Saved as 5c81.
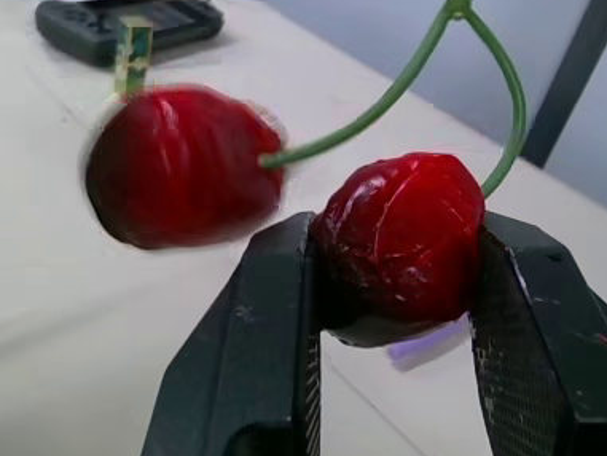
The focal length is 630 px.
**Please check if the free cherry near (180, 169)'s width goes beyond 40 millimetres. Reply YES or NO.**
NO.

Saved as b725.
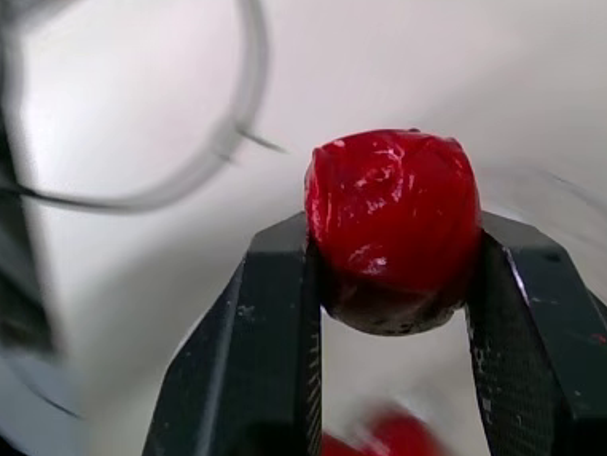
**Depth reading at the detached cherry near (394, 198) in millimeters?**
80

